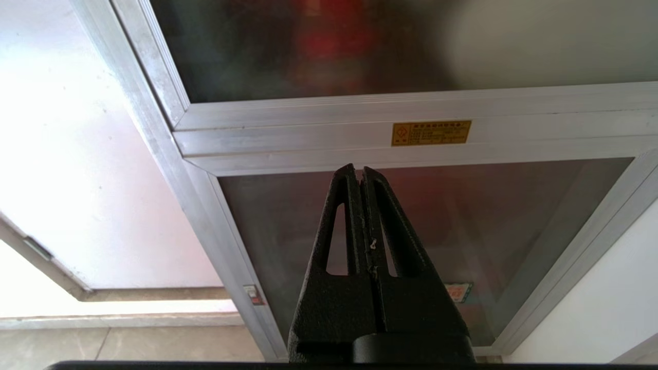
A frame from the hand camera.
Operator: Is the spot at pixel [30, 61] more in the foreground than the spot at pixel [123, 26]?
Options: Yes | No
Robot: No
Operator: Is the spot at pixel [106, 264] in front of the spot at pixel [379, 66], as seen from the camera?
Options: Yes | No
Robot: No
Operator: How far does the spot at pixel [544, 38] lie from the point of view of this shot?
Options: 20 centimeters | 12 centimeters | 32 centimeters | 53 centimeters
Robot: 32 centimeters
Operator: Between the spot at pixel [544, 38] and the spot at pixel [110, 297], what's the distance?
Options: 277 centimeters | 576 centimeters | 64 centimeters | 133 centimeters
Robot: 133 centimeters
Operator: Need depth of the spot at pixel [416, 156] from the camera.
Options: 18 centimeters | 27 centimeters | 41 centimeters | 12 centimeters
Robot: 41 centimeters
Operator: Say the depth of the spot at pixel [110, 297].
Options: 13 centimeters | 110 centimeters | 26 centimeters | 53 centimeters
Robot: 110 centimeters
